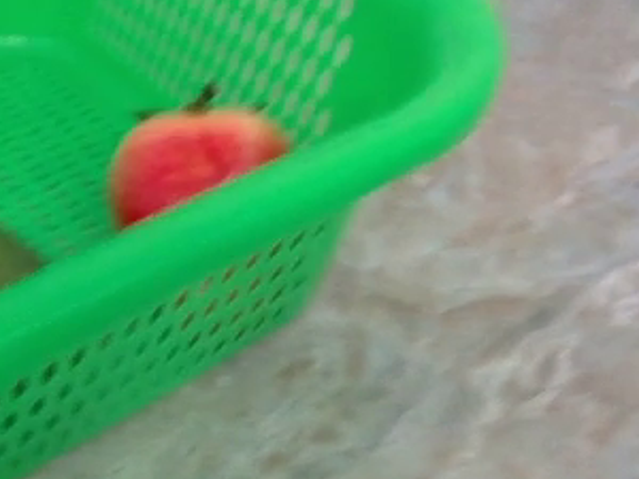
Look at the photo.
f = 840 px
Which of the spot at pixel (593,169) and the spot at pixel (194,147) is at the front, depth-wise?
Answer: the spot at pixel (194,147)
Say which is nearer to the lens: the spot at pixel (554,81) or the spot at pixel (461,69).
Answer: the spot at pixel (461,69)
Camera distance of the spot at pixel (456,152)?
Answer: 13.7 inches
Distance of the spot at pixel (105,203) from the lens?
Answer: 11.7 inches
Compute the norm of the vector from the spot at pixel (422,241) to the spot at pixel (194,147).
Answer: 3.8 inches
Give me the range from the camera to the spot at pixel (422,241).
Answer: 12.0 inches
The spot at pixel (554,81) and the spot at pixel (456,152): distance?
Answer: 2.9 inches
